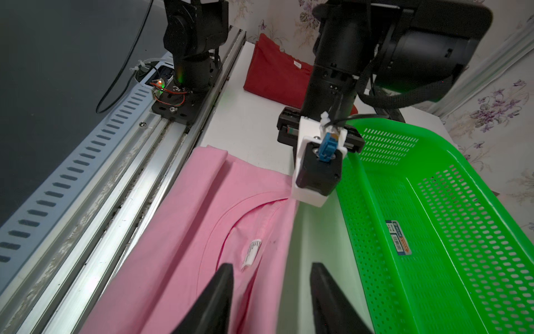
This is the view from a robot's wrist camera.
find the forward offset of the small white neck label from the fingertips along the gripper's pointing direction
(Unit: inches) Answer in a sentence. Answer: Projected onto the approach axis, the distance from the fingertips to the small white neck label comes to 3.9 in.
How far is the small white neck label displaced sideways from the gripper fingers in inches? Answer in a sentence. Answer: Measured sideways from the fingers, the position of the small white neck label is 0.8 in to the left.
